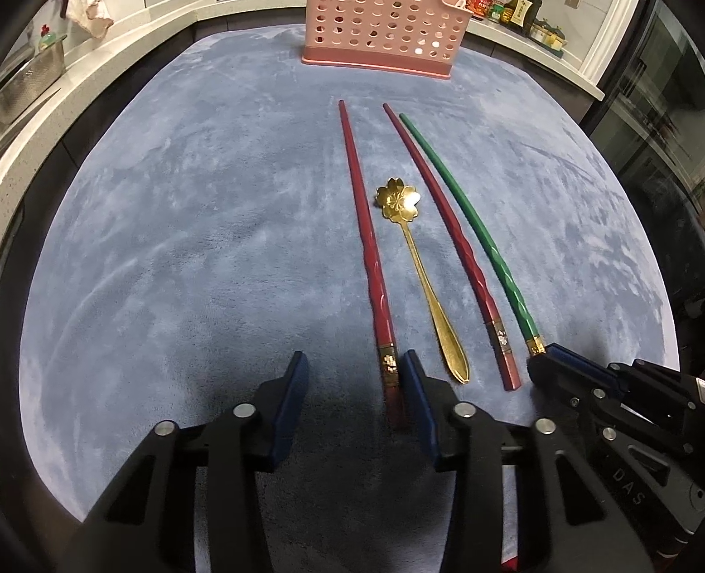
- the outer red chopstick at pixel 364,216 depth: 155 millimeters.
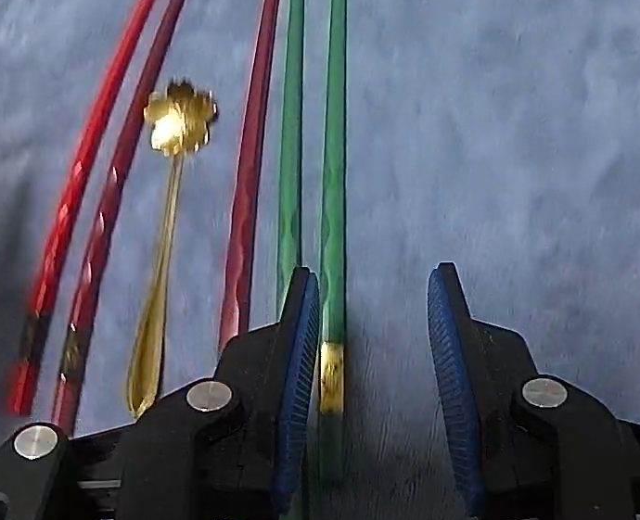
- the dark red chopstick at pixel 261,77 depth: 207 millimeters.
